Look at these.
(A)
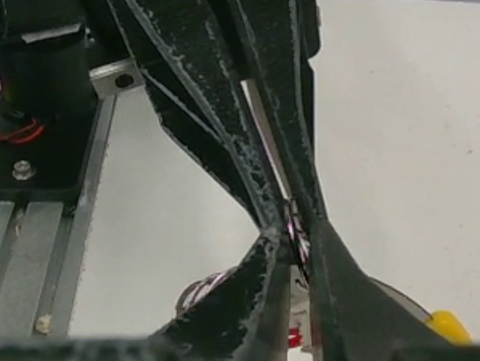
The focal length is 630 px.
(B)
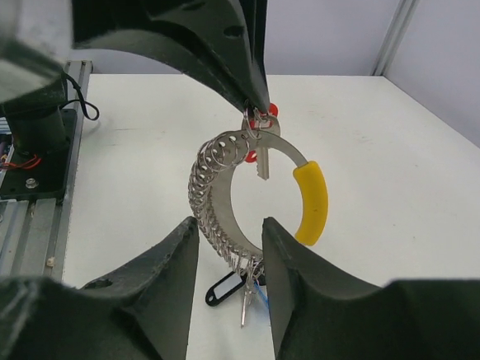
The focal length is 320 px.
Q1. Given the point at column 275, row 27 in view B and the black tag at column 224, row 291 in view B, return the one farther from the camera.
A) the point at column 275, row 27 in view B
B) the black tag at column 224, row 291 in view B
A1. A)

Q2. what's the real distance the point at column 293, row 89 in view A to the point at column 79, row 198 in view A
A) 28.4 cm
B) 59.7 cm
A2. A)

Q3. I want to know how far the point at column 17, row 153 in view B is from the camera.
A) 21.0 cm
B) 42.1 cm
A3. B)

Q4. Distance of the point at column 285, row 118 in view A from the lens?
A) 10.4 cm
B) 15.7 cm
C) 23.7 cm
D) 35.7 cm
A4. B)

